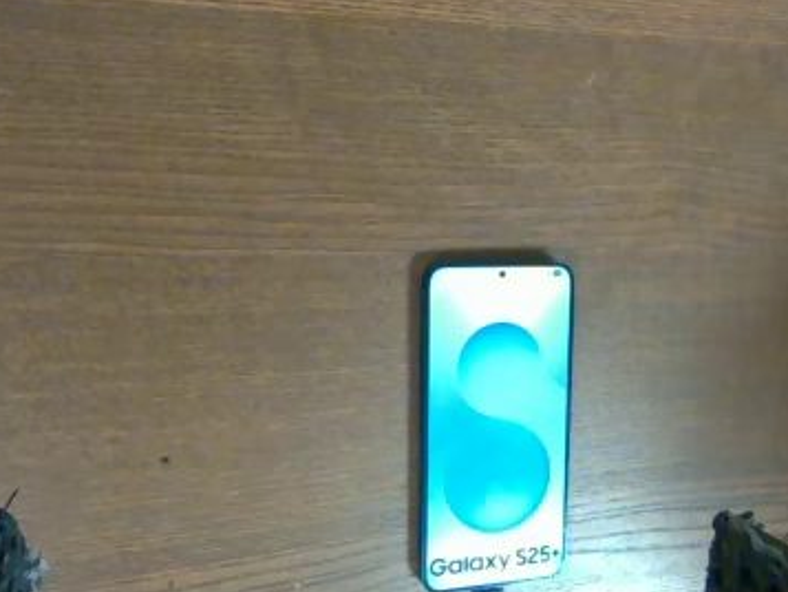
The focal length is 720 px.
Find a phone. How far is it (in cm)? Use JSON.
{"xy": [499, 308], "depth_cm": 33.7}
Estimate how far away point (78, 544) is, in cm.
30.3
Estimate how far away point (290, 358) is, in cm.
32.1
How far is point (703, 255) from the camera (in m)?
0.38
